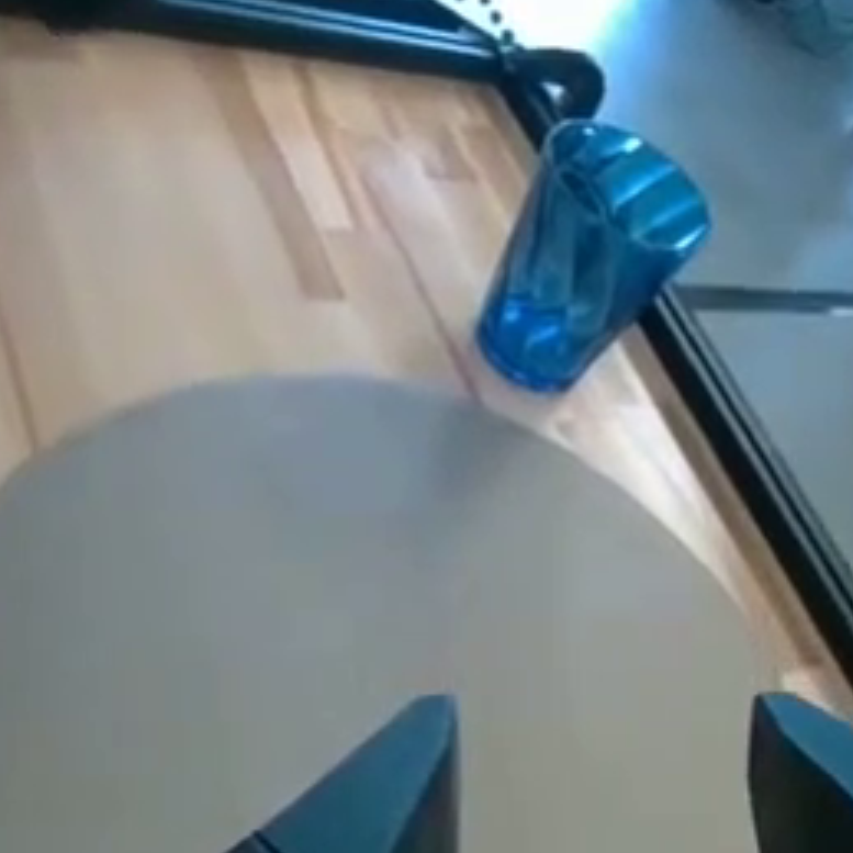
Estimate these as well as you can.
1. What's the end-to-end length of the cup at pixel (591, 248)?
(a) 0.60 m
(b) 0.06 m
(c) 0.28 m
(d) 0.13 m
d
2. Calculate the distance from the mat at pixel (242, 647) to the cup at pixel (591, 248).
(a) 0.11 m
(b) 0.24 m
b
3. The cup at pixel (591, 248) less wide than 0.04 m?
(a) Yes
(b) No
b
